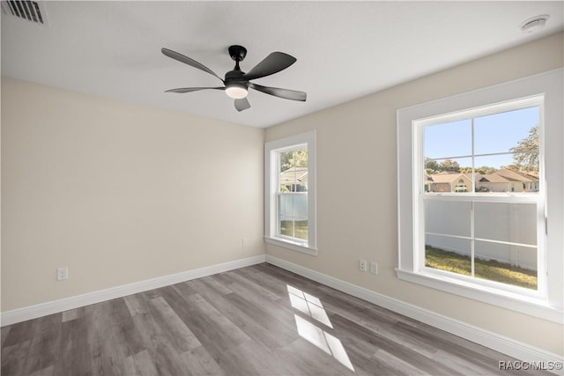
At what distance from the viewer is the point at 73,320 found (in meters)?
2.50

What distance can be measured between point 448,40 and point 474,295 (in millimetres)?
2076

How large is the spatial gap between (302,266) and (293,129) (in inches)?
83.4

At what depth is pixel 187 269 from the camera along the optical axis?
142 inches

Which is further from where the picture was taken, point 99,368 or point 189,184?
point 189,184

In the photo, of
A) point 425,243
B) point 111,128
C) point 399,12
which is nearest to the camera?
point 399,12

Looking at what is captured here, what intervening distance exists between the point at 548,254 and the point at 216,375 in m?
2.54

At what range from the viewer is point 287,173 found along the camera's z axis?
14.0ft

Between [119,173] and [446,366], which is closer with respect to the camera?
[446,366]

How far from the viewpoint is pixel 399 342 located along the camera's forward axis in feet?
6.89

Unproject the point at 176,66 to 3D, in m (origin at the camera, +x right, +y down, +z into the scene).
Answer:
(-0.95, -1.10, 2.23)

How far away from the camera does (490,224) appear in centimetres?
214

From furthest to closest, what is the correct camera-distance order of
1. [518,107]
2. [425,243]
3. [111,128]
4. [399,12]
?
[111,128] → [425,243] → [518,107] → [399,12]

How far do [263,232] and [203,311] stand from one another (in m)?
1.97

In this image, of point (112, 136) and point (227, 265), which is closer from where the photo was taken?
point (112, 136)

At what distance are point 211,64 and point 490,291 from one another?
120 inches

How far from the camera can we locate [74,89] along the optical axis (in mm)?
2729

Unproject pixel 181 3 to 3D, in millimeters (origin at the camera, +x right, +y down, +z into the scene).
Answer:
(-612, -1122, 1497)

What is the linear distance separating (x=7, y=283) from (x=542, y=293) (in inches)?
185

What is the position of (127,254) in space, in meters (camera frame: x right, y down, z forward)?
(-1.95, 0.83, 3.11)

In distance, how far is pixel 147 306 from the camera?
2.78m

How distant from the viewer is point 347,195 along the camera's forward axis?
3.14 metres

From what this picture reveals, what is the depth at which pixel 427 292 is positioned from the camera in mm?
2398
